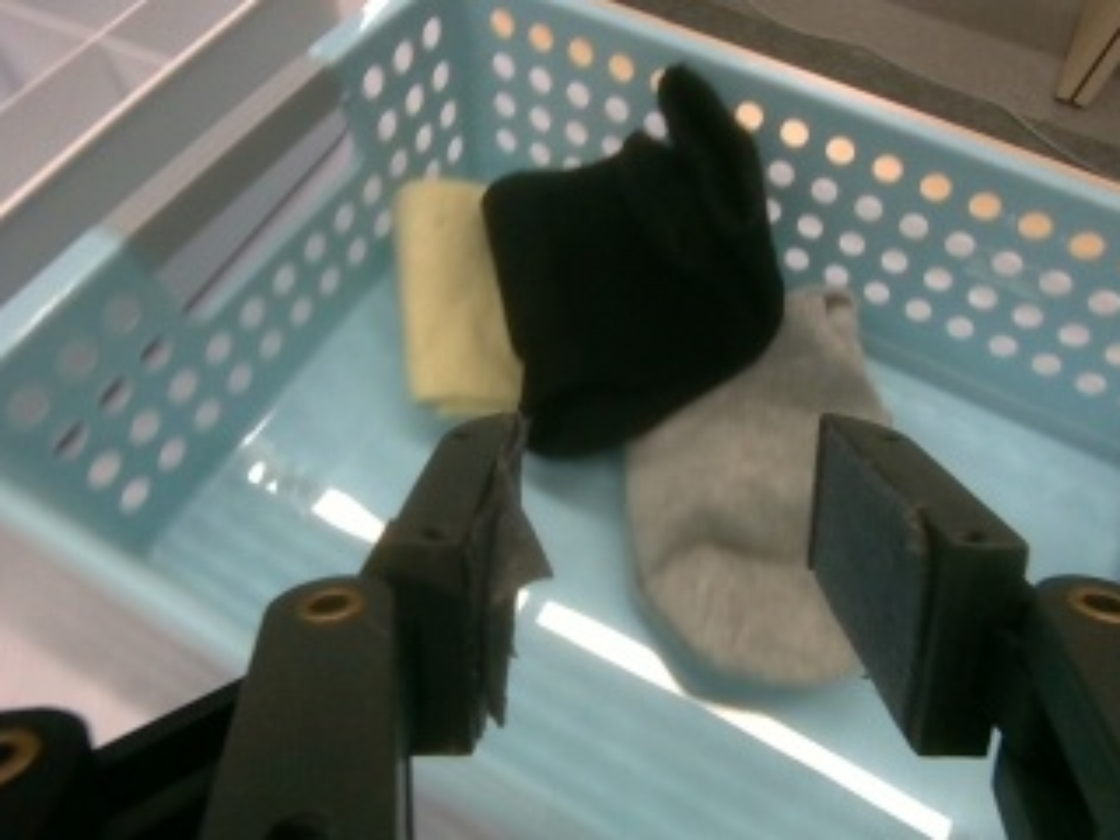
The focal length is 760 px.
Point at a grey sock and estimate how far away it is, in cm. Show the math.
Location: (719, 463)
Edges: (726, 675), (768, 349)
Apparent span = sqrt((768 - 726)^2 + (675 - 349)^2) = 329 px
True span ≈ 9.5 cm
Depth = focal length * true span / apparent span = 760 * 9.5 / 329 = 21.9 cm
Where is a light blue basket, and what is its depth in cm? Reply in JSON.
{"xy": [1100, 344], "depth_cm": 23.7}
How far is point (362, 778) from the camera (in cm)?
5.0
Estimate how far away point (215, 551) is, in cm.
22.9
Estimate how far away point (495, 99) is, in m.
0.280
